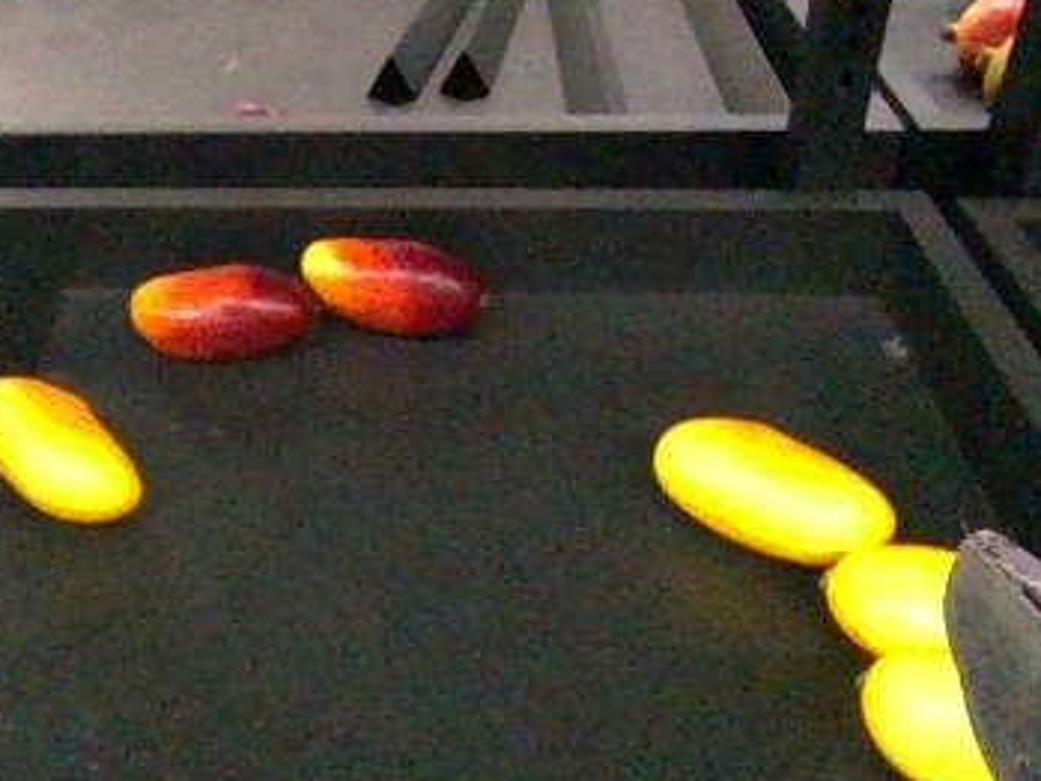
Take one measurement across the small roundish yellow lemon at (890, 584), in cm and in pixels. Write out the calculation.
Real size: about 5.3 cm
Edges: (890, 544), (890, 651)
Apparent size = 651 - 544 = 107 px
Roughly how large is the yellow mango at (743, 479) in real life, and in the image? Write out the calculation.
Real size: about 11.7 cm
Edges: (662, 439), (873, 544)
Apparent size = sqrt((873 - 662)^2 + (544 - 439)^2) = 236 px
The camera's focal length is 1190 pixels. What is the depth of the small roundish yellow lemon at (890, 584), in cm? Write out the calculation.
Depth = focal length * real size / apparent size = 1190 * 5.3 / 107 = 58.9 cm
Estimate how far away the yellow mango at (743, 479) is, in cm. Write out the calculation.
Depth = focal length * real size / apparent size = 1190 * 11.7 / 236 = 59.0 cm
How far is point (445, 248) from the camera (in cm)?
82.8
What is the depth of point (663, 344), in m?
0.793
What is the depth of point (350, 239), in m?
0.811
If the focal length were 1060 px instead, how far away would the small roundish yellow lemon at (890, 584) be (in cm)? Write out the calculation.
Depth = focal length * real size / apparent size = 1060 * 5.3 / 107 = 52.5 cm
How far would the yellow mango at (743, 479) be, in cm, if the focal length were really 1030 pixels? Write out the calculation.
Depth = focal length * real size / apparent size = 1030 * 11.7 / 236 = 51.1 cm
